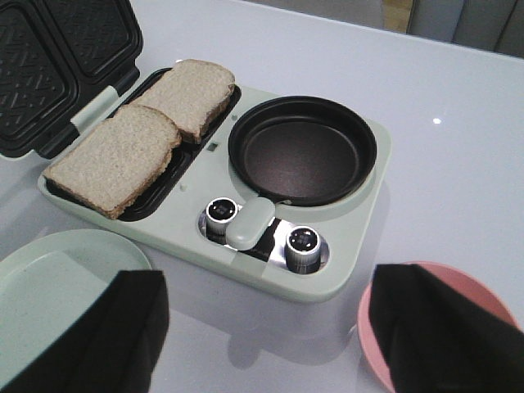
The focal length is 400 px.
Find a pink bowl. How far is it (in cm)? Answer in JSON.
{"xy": [463, 282], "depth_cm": 36.2}
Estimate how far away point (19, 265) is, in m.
0.430
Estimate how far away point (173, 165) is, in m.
0.454
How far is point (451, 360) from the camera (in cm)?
7.2
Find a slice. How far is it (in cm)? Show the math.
Position in the image: (124, 153)
Edges: (76, 198), (166, 117)
Span in pixels = √((166 - 76)² + (198 - 117)²) = 121 px
Real span ≈ 13.2 cm
Distance from the camera = focal length × real span / span in pixels = 400 × 13.2 / 121 = 43.6 cm
